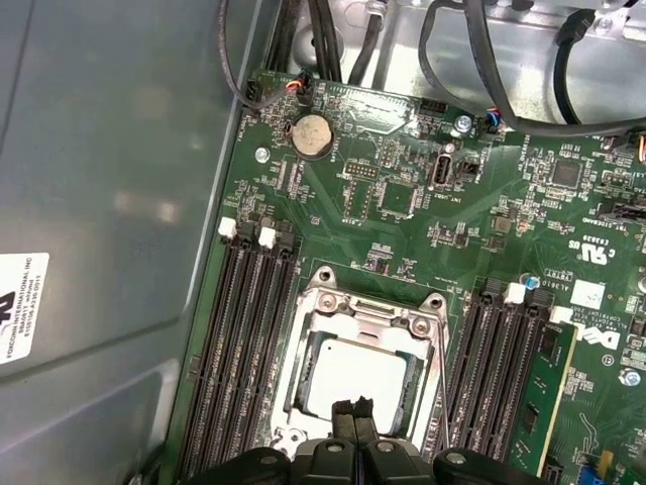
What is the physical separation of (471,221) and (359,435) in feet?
0.386

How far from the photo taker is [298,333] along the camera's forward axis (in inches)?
7.97

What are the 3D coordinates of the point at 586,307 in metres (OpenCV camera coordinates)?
(0.124, 0.028, 0.186)

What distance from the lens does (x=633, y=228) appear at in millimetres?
183

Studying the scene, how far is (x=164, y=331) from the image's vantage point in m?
0.189

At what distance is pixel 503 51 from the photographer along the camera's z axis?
0.669ft

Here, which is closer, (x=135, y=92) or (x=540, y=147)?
(x=135, y=92)

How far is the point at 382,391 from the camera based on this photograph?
19.0 centimetres

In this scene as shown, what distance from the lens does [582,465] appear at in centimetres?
18.6

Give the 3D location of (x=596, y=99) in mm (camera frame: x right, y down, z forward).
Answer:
(137, -74, 198)

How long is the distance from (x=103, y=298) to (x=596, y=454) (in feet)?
0.735

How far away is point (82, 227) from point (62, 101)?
3.7 centimetres

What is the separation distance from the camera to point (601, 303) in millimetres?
185

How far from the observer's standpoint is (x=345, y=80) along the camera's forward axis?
0.217 meters

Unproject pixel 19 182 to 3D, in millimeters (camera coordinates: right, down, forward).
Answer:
(-73, -16, 96)

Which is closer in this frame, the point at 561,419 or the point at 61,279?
the point at 61,279

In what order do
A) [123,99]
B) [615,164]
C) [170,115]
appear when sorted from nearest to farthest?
[123,99] < [170,115] < [615,164]

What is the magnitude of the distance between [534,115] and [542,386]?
13.1 centimetres

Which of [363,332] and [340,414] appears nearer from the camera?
[340,414]

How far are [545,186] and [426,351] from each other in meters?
0.096

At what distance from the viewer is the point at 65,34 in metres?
0.099

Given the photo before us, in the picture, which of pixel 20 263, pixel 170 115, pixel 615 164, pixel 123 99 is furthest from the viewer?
pixel 615 164

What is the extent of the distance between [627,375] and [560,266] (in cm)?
5.7
